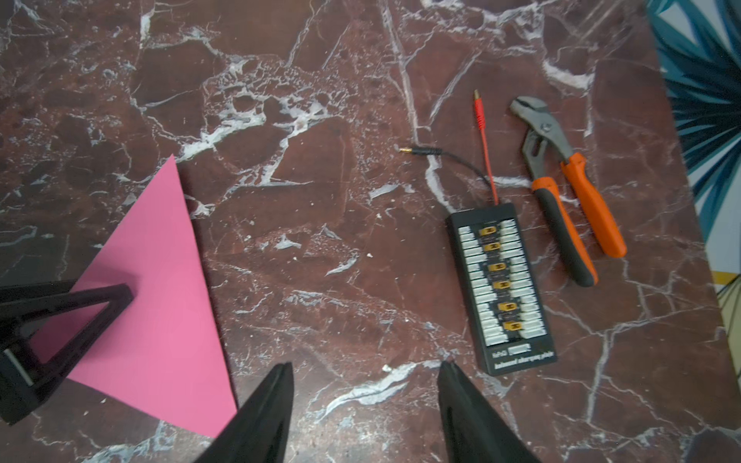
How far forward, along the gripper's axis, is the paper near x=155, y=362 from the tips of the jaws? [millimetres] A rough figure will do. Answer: 97
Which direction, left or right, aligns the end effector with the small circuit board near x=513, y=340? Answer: right
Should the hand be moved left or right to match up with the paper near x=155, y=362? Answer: left
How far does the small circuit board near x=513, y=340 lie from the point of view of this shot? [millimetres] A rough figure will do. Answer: 240
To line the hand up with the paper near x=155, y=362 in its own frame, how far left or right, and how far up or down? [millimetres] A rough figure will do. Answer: 191 left, 121 down
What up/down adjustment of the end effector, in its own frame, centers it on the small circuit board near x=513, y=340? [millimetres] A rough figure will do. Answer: 106 down
